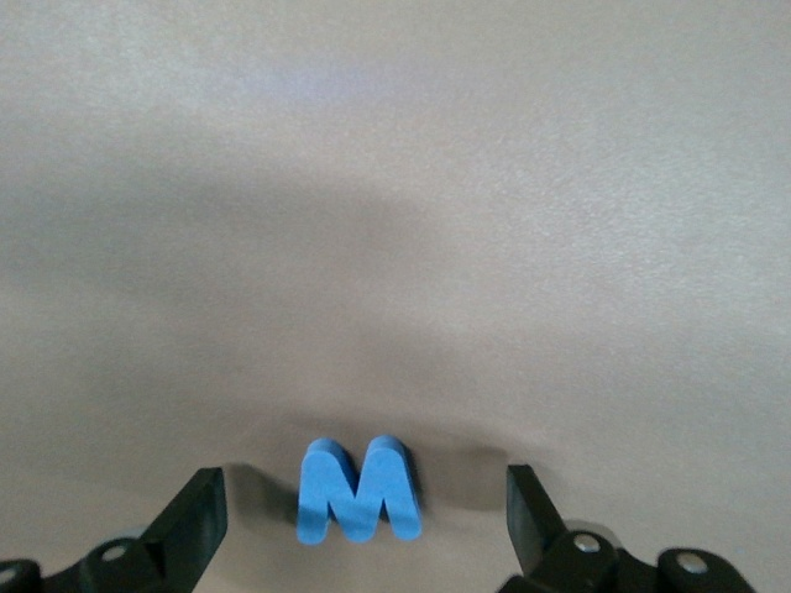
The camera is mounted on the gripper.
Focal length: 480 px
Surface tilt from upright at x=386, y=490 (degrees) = 88
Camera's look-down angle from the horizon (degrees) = 81
